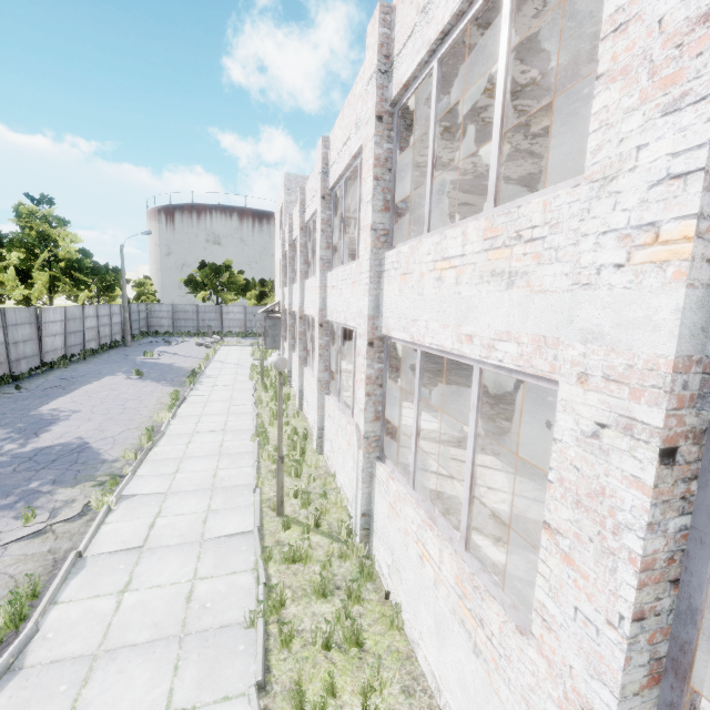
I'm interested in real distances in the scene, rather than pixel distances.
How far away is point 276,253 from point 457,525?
2759 centimetres

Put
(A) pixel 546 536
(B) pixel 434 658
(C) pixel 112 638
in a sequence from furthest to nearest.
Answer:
(C) pixel 112 638 > (B) pixel 434 658 > (A) pixel 546 536

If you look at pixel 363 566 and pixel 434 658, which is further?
pixel 363 566

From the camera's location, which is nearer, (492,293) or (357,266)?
(492,293)

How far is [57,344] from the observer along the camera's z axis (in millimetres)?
23297

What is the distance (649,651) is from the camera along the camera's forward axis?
1.90 m

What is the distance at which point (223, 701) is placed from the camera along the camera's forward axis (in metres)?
4.09

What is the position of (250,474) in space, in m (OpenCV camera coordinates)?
(-2.79, 3.17, 9.44)

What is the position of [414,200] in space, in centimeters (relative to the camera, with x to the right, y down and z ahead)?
(190, -497, 1139)

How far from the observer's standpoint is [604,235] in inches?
76.2

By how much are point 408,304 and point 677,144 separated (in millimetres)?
3308

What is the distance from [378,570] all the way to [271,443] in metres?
6.34

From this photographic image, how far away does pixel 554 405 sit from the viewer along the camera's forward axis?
12.7 meters

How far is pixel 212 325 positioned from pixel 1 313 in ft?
91.0

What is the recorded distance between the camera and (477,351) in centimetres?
336

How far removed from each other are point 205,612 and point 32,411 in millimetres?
13662

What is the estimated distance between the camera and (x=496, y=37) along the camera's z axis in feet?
14.4

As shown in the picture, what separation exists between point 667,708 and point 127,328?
37386mm

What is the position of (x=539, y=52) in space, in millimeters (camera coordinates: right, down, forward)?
(2417, -3955, 4645)

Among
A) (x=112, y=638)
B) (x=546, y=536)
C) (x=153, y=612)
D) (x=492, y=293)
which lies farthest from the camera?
(x=153, y=612)

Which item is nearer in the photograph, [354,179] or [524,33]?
[524,33]

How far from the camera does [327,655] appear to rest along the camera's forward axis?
467cm

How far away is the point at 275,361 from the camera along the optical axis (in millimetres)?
7066
